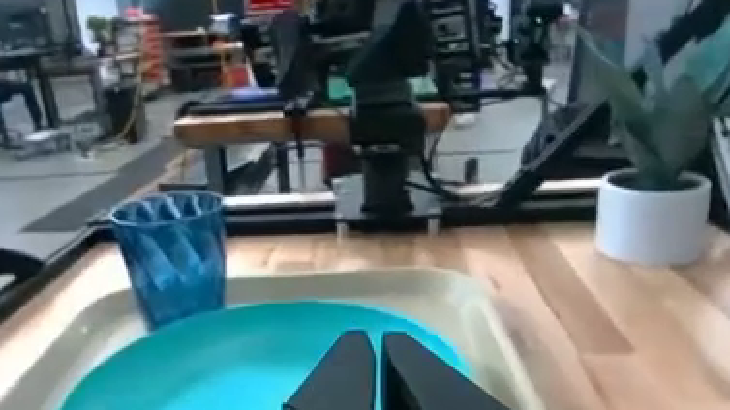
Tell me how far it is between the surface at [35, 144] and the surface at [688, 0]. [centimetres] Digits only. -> 546.6
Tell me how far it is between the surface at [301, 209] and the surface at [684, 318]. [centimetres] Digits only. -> 45.6
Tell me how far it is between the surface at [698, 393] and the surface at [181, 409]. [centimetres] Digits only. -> 33.9
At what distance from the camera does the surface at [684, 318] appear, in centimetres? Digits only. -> 50.9
